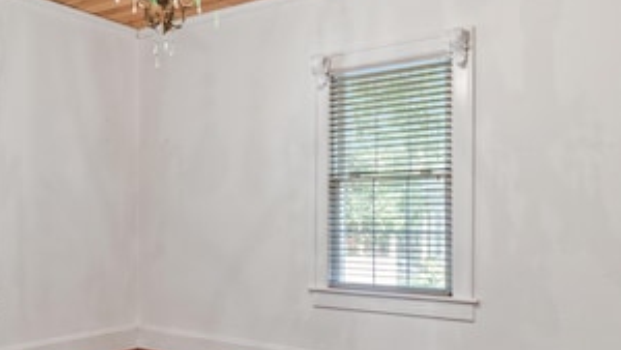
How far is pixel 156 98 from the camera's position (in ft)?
20.0

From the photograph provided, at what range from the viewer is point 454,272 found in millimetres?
4504

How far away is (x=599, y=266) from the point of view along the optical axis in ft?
13.4

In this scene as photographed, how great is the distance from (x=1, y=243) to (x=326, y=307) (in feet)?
8.46

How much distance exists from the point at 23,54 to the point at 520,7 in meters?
3.64

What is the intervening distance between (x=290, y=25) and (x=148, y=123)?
1698 mm

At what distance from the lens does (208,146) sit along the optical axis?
18.7 feet

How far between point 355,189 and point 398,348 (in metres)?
1.21

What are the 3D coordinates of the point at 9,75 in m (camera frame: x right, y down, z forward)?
(-2.36, -0.78, 4.93)

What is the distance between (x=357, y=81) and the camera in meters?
5.02

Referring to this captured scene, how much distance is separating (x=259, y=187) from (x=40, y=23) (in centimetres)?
224

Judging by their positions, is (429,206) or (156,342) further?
(156,342)

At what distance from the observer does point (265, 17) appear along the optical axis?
18.1 ft

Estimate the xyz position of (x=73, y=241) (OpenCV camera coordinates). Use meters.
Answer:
(-2.06, 0.57, 5.38)

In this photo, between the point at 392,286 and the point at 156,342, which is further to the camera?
the point at 156,342

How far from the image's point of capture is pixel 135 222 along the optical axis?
6.04 metres

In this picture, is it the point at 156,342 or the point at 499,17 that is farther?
the point at 156,342

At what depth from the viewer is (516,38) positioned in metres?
4.46

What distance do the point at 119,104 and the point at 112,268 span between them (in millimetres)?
1522

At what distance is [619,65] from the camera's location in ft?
13.6

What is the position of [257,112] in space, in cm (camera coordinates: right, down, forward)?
(-46, -51, 547)
